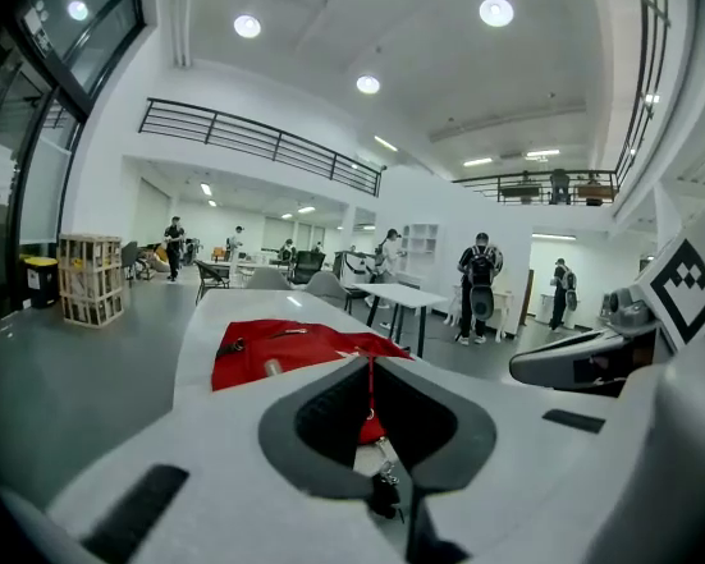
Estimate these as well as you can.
For this image, is the bag seen at (285, 348) less than 0.78 meters away from the camera? Reply YES or NO. YES
Please determine whether the point at (311, 374) is closer to the camera than the point at (265, 155). Reply YES or NO. YES
Range to the point at (419, 380) (metres)? The depth is 0.079 meters.
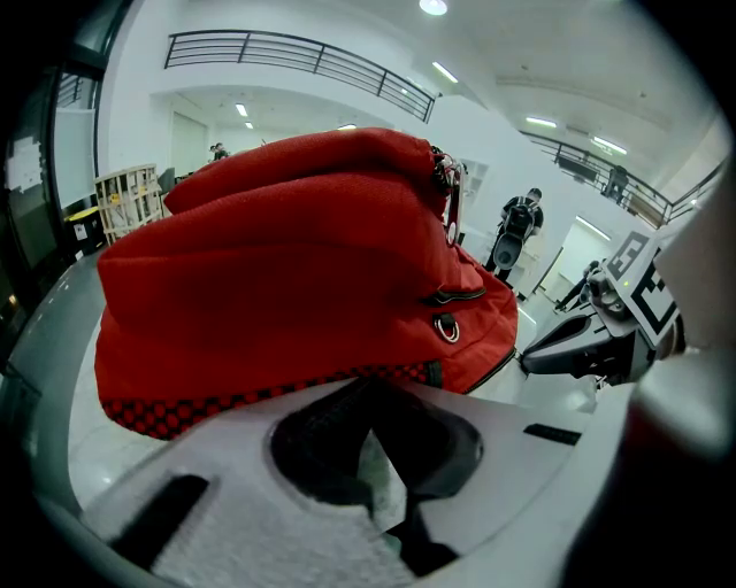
For this image, is the point at (412, 248) less than 0.2 meters away from the camera? Reply YES or NO. YES
Please determine whether the point at (352, 402) is closer to the camera than the point at (476, 153). Reply YES or NO. YES
Range to the point at (342, 399) (metres)? The depth is 0.077 meters.
